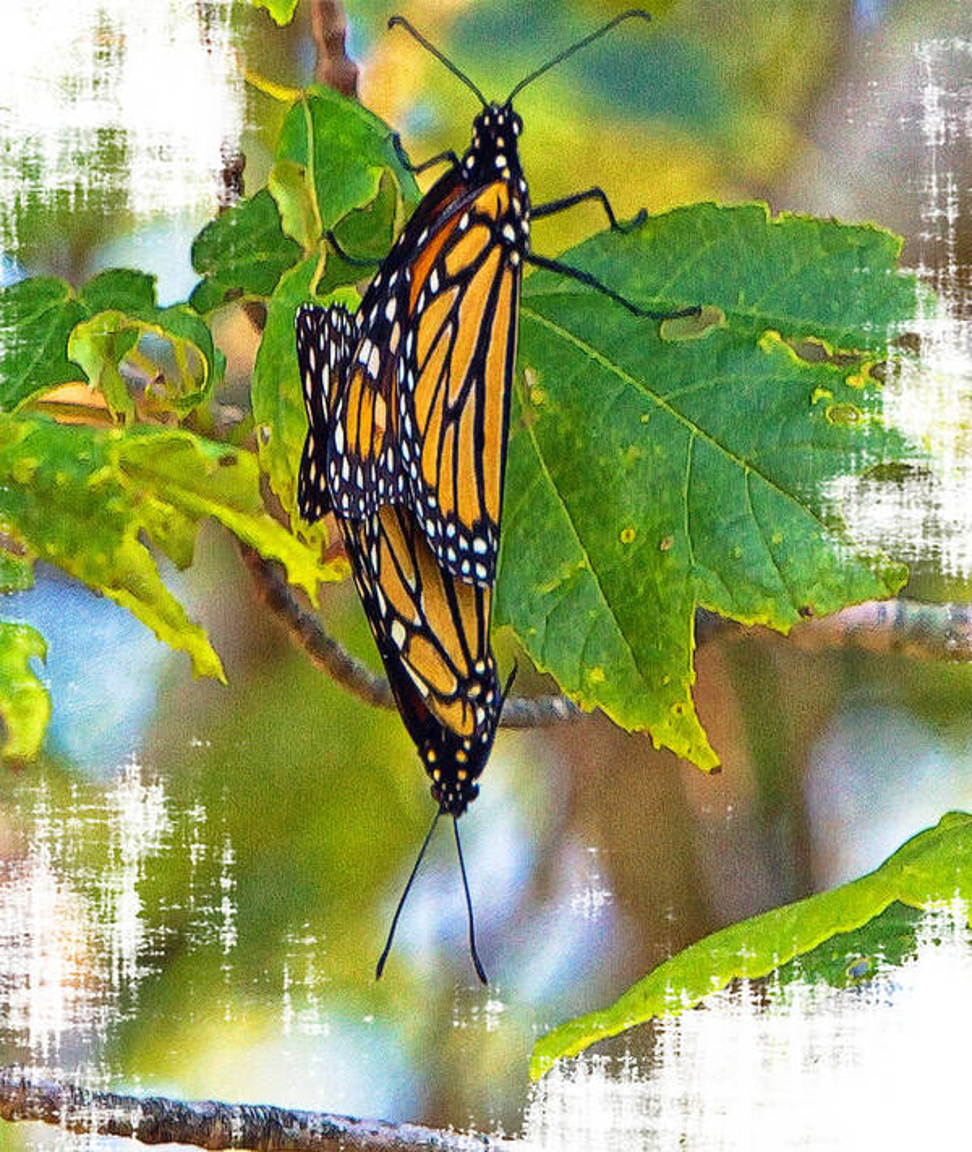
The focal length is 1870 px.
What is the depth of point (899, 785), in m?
0.232
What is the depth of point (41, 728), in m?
0.238
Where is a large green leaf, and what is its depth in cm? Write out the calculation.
Pixel: (692, 448)
Edges: (585, 705), (789, 219)
Apparent span = sqrt((789 - 585)^2 + (705 - 219)^2) = 527 px
True span: about 6.2 cm
Depth = focal length * true span / apparent span = 1870 * 6.2 / 527 = 22.0 cm
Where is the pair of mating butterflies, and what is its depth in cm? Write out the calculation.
Pixel: (433, 439)
Edges: (381, 964), (452, 70)
Apparent span = sqrt((452 - 381)^2 + (964 - 70)^2) = 897 px
True span: about 10.7 cm
Depth = focal length * true span / apparent span = 1870 * 10.7 / 897 = 22.3 cm
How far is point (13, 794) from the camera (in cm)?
24.3
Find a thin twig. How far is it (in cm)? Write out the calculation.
Pixel: (363, 674)
Edges: (243, 561), (558, 723)
Apparent span = sqrt((558 - 243)^2 + (723 - 561)^2) = 354 px
True span: about 4.5 cm
Depth = focal length * true span / apparent span = 1870 * 4.5 / 354 = 23.8 cm
